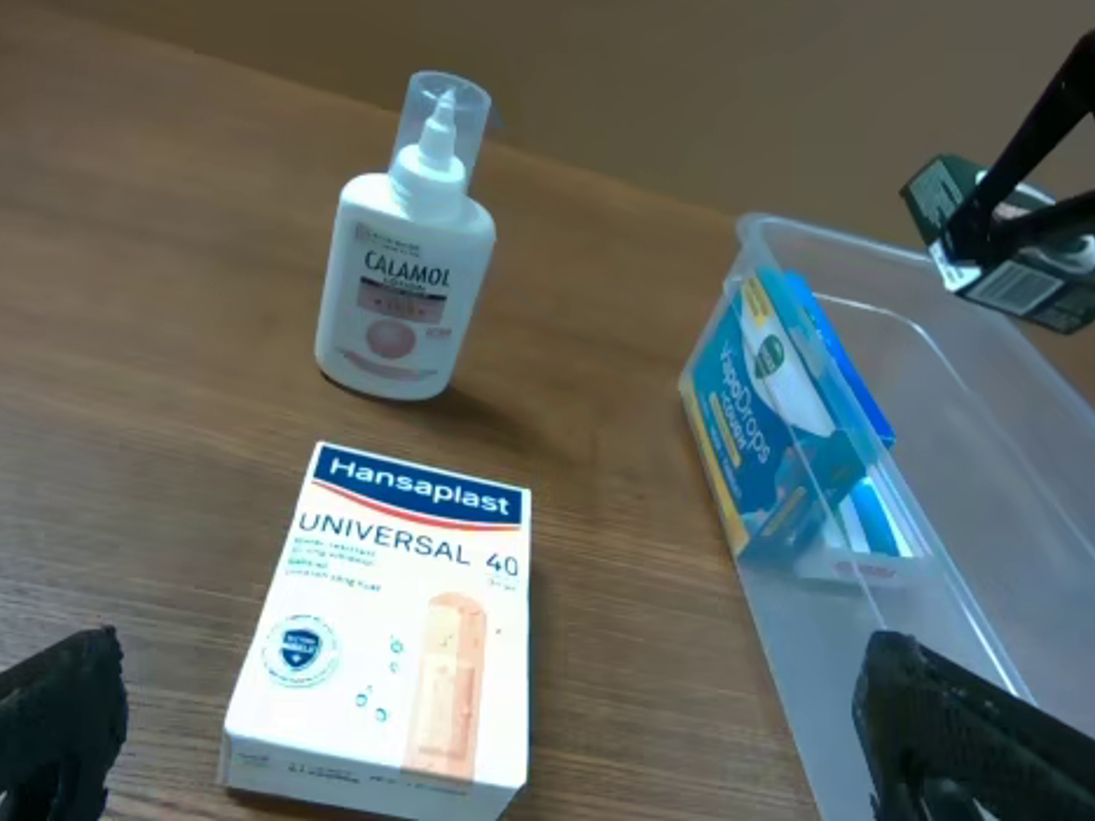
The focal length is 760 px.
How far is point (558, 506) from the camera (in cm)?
33.1
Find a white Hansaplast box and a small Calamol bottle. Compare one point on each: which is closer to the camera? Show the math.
White Hansaplast box: pixel (377, 723), depth ≈ 20.3 cm
Small Calamol bottle: pixel (412, 232), depth ≈ 28.7 cm
Compare the depths: 20.3 < 28.7
Answer: white Hansaplast box
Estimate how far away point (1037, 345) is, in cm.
59.8
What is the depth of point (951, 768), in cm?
7.6
